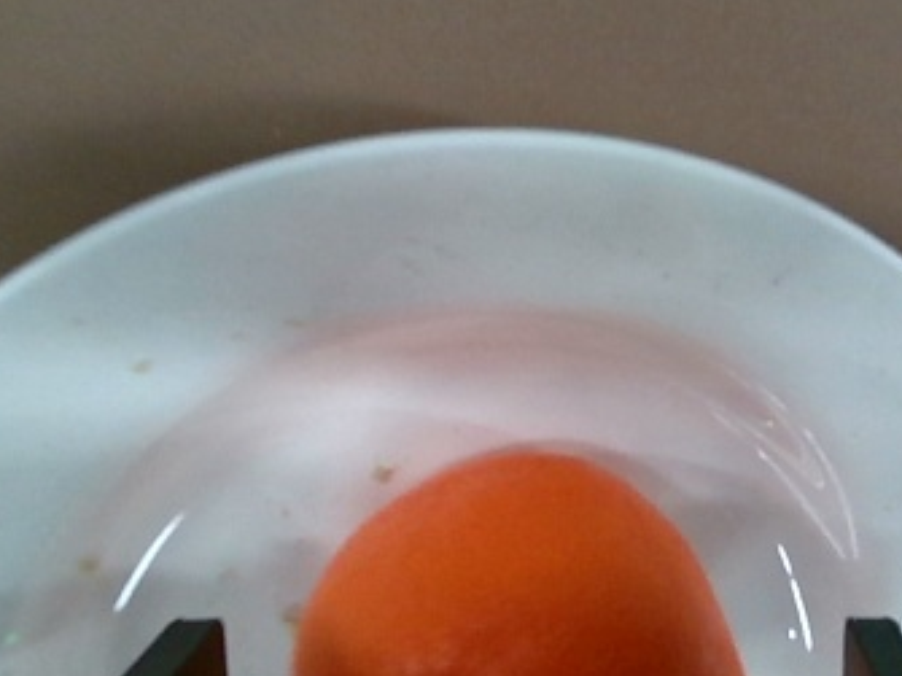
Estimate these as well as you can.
Tell me the horizontal and vertical moves to align the end effector with the plate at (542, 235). Roughly is fine.
Right 0 cm, then up 6 cm

Tell me how far into the scene the plate sits, measured from the camera. Roughly is fine.
About 16 cm

Check the distance from my fingertips to the orange. Roughly is fine.
About 2 cm

